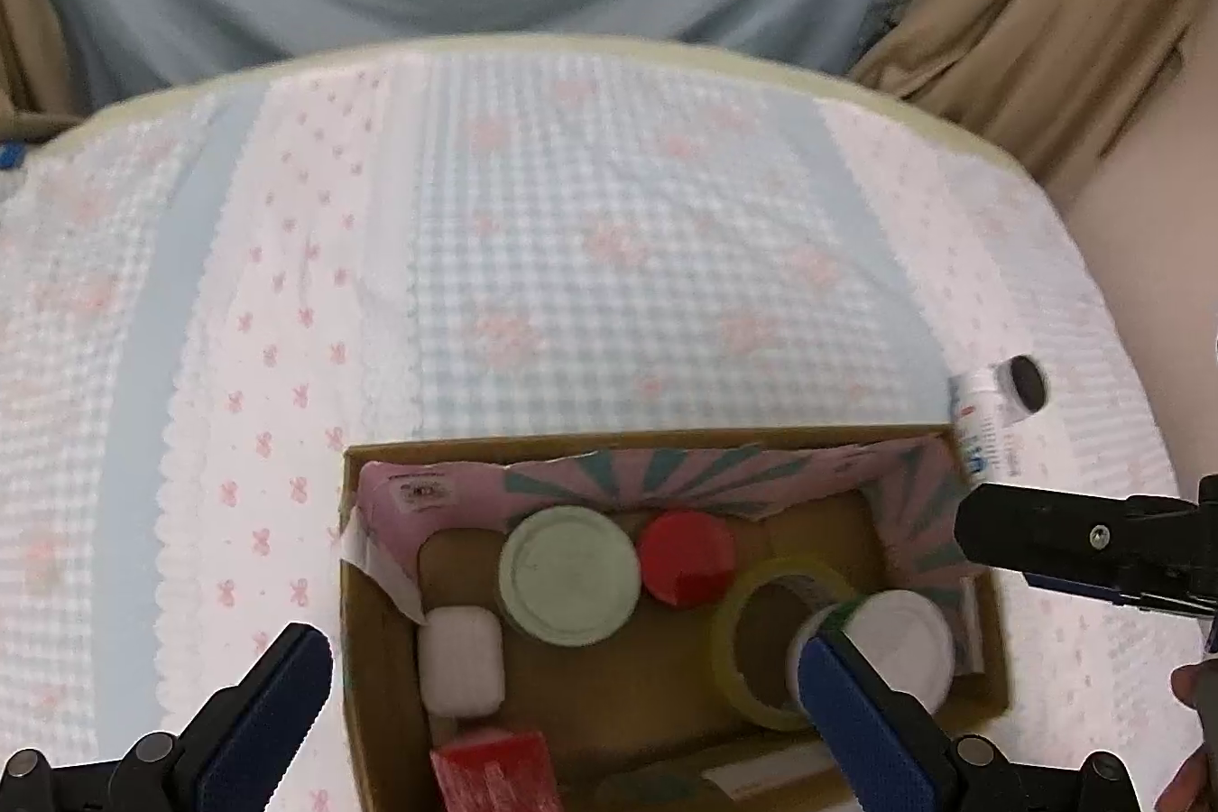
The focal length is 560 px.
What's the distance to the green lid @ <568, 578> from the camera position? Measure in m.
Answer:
0.269 metres
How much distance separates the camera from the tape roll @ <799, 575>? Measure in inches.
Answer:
11.4 inches
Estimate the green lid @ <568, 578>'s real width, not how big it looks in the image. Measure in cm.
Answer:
7.1 centimetres
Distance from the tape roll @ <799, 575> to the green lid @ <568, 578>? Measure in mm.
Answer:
132 millimetres
